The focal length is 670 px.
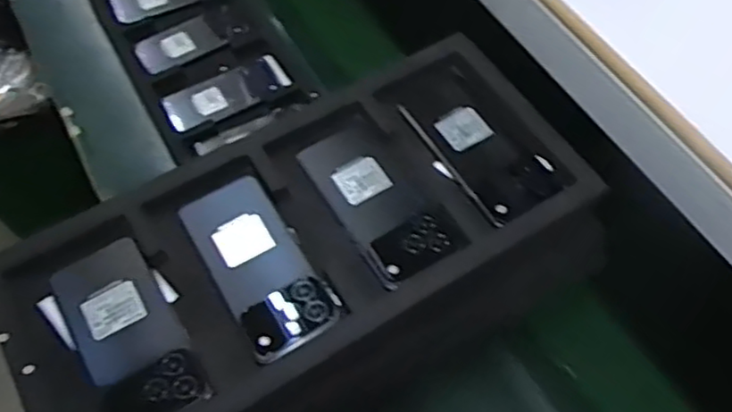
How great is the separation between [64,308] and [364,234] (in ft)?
0.809

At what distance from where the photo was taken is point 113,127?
95.6cm

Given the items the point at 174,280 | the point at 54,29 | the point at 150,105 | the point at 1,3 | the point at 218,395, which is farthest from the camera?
the point at 1,3

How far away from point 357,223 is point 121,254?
196 millimetres

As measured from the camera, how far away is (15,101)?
1.261 meters

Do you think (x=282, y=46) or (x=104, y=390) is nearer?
(x=104, y=390)

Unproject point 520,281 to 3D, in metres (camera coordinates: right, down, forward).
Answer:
(0.148, 0.072, 0.632)

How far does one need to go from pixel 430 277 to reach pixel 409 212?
2.77 inches

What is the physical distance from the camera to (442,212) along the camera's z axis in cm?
57.7

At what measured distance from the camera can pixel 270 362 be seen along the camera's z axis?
50.9 cm

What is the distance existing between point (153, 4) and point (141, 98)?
195 mm

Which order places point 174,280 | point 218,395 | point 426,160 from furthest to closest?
point 426,160 → point 174,280 → point 218,395

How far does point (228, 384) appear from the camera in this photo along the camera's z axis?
1.646 feet

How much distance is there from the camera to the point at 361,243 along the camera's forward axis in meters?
0.565

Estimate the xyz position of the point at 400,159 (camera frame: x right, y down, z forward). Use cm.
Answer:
(3.2, -4.3, 61.5)

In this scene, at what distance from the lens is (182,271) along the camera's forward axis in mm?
558

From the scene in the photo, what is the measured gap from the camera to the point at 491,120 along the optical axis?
62.8 cm

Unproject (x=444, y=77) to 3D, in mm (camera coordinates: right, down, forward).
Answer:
(76, -124, 643)

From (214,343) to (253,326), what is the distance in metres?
0.032

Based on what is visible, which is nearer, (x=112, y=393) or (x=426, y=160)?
(x=112, y=393)

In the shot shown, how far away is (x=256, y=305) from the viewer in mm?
538

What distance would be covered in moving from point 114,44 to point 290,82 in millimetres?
263

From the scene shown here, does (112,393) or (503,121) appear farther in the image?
(503,121)
